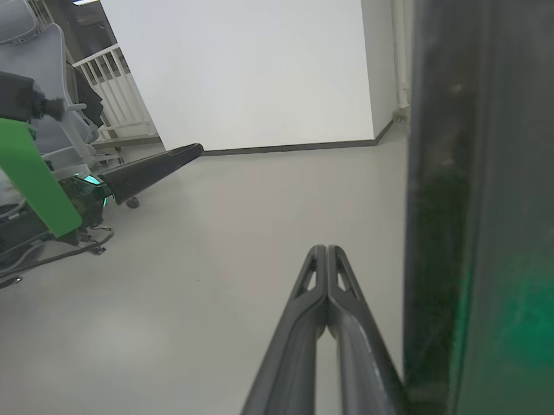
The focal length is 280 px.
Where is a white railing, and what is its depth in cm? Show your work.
Pixel: (126, 119)
Edges: (93, 54), (128, 136)
Size in the image = √((128 − 93)² + (136 − 54)²) = 89 px
Real size ≈ 78.1 cm
Distance from the camera = focal length × real size / size in the image = 280 × 78.1 / 89 = 245.7 cm
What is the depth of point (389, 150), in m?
1.422
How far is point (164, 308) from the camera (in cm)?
71.7
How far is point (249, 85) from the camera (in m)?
1.521
